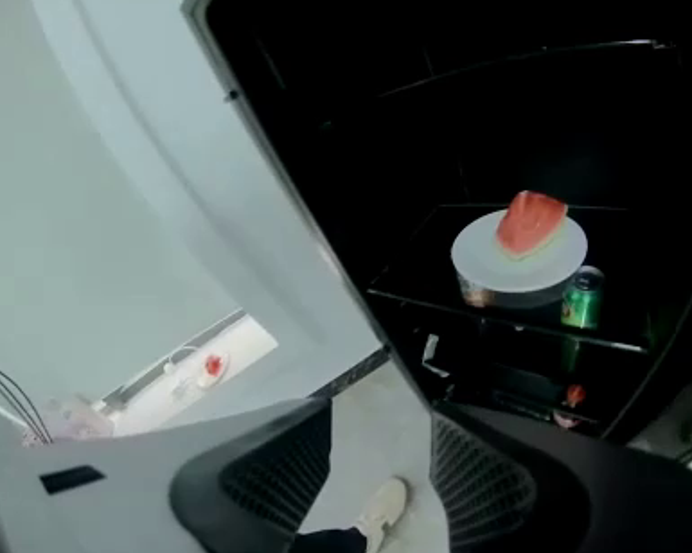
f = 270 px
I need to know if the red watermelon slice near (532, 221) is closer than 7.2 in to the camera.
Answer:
Nope
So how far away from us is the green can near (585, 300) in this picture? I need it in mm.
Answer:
Approximately 291 mm
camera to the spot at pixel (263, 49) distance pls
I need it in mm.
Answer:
Approximately 207 mm
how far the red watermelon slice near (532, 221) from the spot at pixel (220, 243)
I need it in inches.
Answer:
Approximately 26.3 in
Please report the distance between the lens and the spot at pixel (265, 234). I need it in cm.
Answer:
Approximately 69.7 cm
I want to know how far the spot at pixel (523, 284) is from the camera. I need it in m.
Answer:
Approximately 0.231 m
